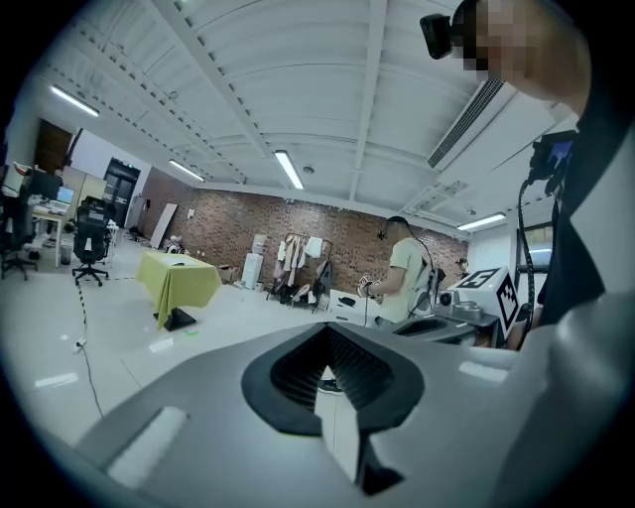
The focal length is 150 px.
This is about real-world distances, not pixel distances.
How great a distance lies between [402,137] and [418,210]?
1.81 metres

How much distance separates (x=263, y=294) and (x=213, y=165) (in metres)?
3.82

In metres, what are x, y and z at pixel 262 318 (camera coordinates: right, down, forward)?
(-0.958, 1.066, 2.158)

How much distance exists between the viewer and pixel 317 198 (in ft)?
11.98

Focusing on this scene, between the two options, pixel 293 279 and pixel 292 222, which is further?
pixel 292 222

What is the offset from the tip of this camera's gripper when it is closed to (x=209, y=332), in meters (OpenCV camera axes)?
(-1.329, 0.897, 1.271)

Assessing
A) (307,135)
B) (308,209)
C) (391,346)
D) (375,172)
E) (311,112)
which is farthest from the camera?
(308,209)

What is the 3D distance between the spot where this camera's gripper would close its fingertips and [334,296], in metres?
1.63

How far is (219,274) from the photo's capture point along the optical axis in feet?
10.50

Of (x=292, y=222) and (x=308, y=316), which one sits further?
(x=292, y=222)

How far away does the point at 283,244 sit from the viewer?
3.21 metres

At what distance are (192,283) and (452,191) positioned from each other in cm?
404.3

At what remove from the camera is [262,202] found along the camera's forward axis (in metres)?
3.82

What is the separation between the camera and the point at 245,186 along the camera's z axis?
153.96 inches

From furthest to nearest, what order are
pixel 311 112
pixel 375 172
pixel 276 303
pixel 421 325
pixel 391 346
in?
1. pixel 276 303
2. pixel 375 172
3. pixel 311 112
4. pixel 421 325
5. pixel 391 346

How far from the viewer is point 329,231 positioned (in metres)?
3.57

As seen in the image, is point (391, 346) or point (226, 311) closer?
point (391, 346)

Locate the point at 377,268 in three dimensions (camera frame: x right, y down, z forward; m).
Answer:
(1.273, 0.396, 3.401)

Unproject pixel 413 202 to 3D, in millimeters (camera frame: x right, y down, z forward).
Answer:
(1747, -947, 2595)

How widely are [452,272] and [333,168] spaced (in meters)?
3.91

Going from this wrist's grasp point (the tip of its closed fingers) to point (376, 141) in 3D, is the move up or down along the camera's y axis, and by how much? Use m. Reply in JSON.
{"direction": "up", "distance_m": 1.615}

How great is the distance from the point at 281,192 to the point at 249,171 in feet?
3.50

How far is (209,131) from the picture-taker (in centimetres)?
195.6

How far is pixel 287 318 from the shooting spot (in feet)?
7.94

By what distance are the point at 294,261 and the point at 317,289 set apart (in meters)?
0.78

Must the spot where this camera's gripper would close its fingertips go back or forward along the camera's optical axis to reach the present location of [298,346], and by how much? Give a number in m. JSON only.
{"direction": "back", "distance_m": 0.040}

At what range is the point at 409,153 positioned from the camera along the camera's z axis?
5.910 ft
